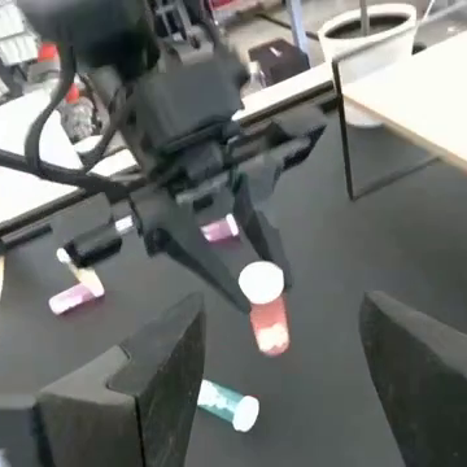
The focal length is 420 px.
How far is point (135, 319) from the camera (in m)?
0.486
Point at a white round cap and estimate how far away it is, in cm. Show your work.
Location: (261, 283)
Edges: (239, 285), (283, 280)
Span in pixels = √((283 - 239)² + (285 - 280)²) = 44 px
True span ≈ 2.7 cm
Depth = focal length · true span / span in pixels = 420 · 2.7 / 44 = 25.8 cm
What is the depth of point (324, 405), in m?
0.352
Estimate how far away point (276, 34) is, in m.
3.625
